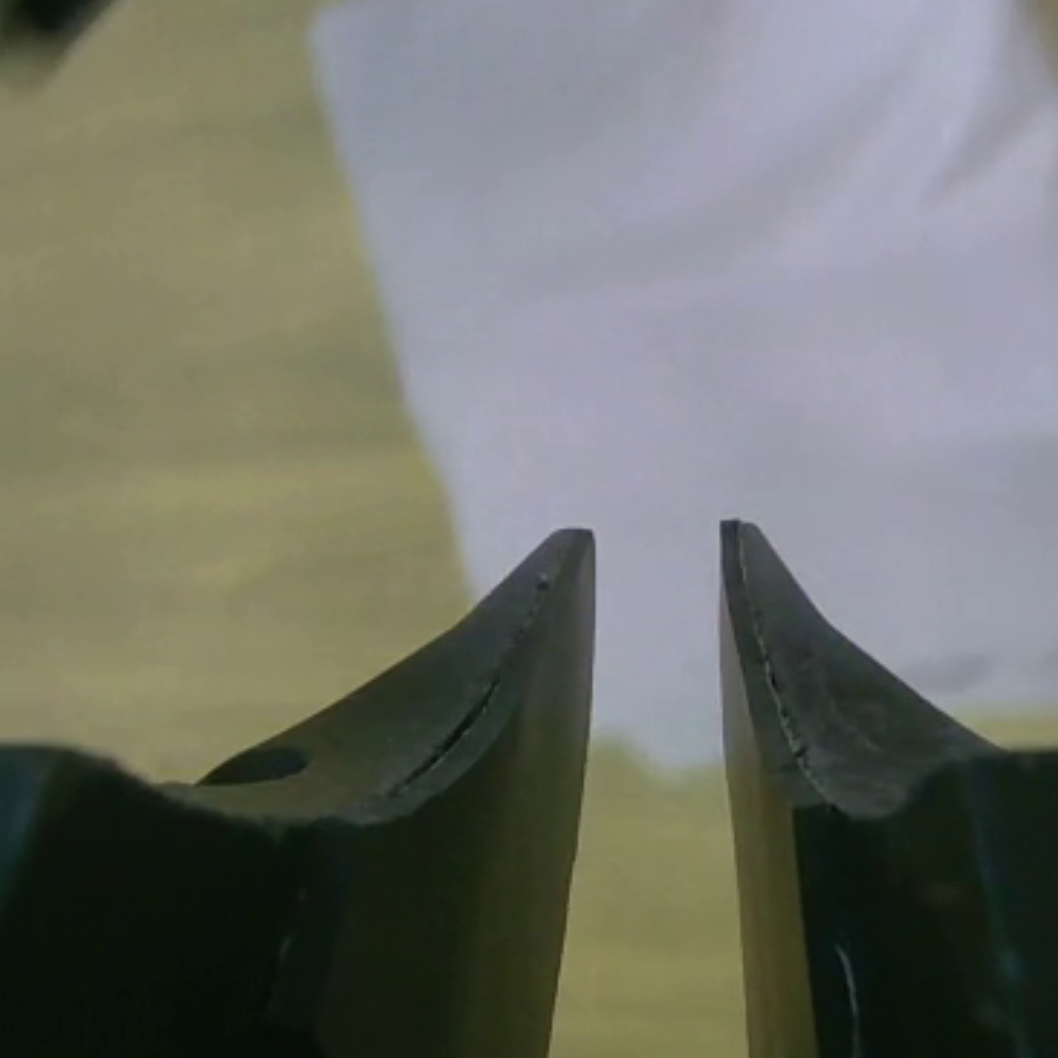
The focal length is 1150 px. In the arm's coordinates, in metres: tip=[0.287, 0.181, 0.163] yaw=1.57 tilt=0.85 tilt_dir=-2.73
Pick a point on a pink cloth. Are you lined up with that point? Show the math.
Pink cloth: at (735, 238)
Where the gripper would land if lowered vertically: (911, 426)
Gap right in the image ≈ -0.044 m
Gap up in the image ≈ 0.046 m
Image right, in the arm's axes = (cos(yaw), sin(yaw)) = (cos(1.57), sin(1.57)) = (0.001, 1.000)
Image up, in the arm's axes = (-sin(yaw), cos(yaw)) = (-1.000, 0.001)
Move = gap right × image right + gap up × image up = -0.044 × (0.001, 1.000) + 0.046 × (-1.000, 0.001) = (-0.046, -0.044) m
Goal = tip + move = (0.287, 0.181) + (-0.046, -0.044) = (0.241, 0.137) m
Length of the move = √((-0.046)² + (-0.044)²) = 0.064 m
Lined up (within 0.02 m)? 0.064 ≥ 0.02, so no
